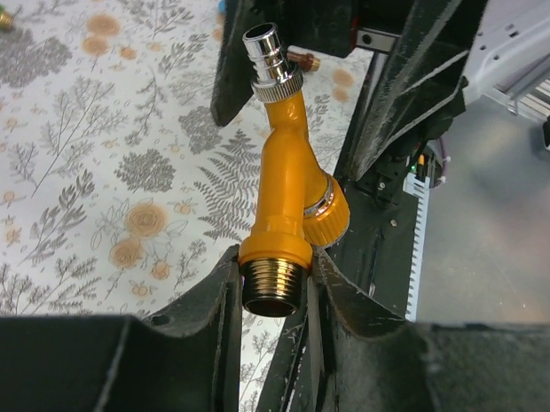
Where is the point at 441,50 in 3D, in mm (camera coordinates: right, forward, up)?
(77, 159, 73)

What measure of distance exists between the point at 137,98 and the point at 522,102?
740mm

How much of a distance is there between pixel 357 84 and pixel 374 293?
13.69 inches

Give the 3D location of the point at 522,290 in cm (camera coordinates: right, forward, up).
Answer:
(35.2, 48.1, -12.0)

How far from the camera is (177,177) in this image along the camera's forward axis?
1.320 feet

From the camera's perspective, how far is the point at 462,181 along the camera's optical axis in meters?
0.544

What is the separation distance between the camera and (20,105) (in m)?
0.383

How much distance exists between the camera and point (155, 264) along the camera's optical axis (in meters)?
0.353

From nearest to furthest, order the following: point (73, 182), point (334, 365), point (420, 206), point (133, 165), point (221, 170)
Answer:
point (334, 365) → point (73, 182) → point (133, 165) → point (221, 170) → point (420, 206)

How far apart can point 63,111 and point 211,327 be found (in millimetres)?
419

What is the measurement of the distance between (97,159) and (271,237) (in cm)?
33.3

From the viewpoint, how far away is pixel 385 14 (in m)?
0.189

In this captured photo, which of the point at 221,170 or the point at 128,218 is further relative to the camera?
the point at 221,170

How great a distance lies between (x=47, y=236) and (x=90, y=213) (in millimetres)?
43

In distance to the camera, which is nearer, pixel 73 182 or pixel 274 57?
pixel 274 57

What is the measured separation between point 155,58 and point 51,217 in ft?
0.827

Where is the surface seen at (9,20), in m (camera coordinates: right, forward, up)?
(-0.308, 0.410, 0.215)

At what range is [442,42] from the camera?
6.34 inches

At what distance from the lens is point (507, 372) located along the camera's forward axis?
0.030m

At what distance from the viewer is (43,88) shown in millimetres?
400

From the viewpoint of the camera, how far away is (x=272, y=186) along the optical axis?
13.5 cm

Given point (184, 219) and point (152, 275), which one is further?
point (184, 219)

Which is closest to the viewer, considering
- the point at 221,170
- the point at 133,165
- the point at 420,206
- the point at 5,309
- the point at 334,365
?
the point at 334,365
